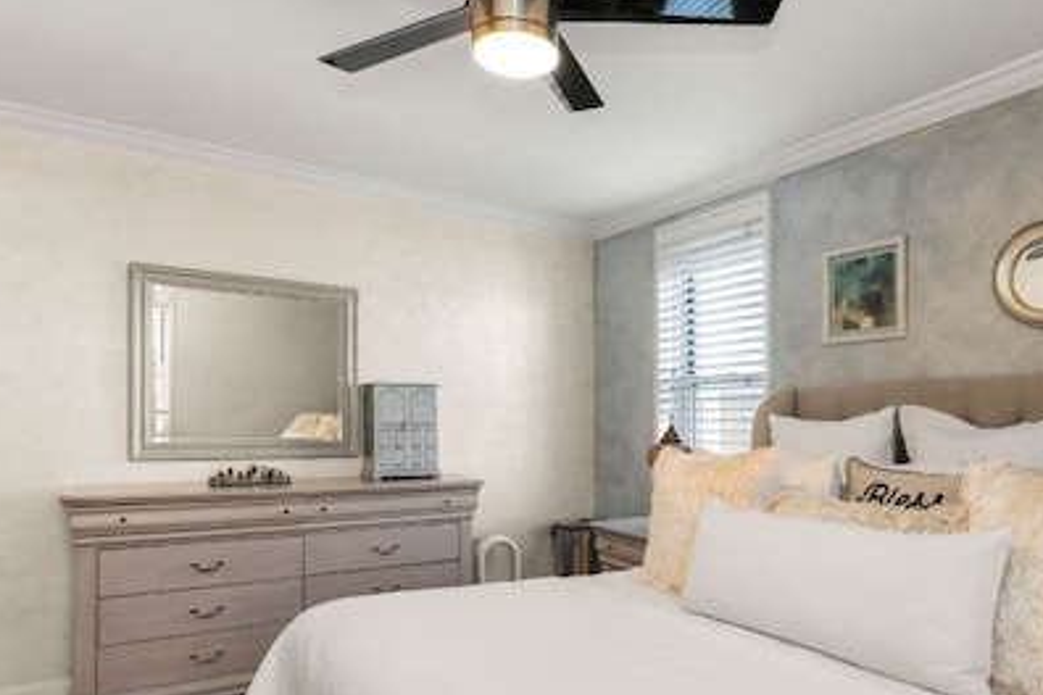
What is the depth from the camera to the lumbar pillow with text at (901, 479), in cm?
201.8
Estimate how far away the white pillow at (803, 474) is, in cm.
212.5
